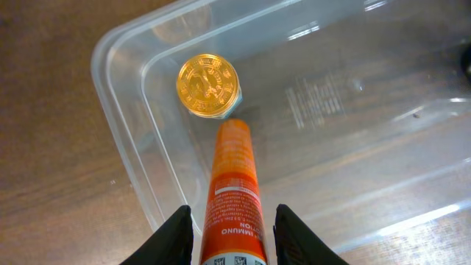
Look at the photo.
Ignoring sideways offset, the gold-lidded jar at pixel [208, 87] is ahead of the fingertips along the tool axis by 3.0 in.
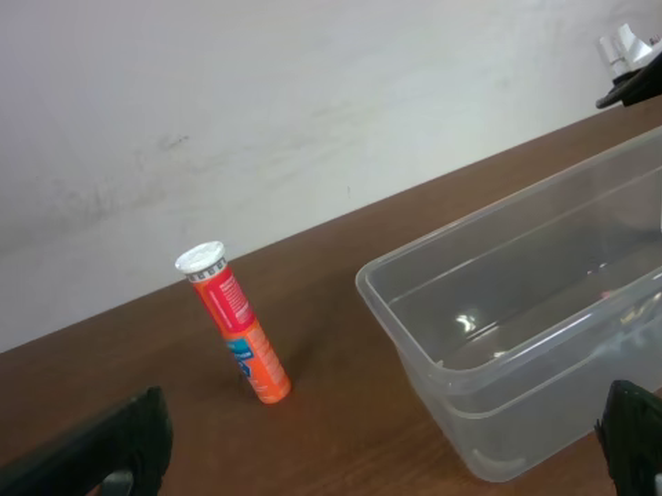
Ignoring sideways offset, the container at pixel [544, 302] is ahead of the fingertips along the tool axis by 9.5 in.
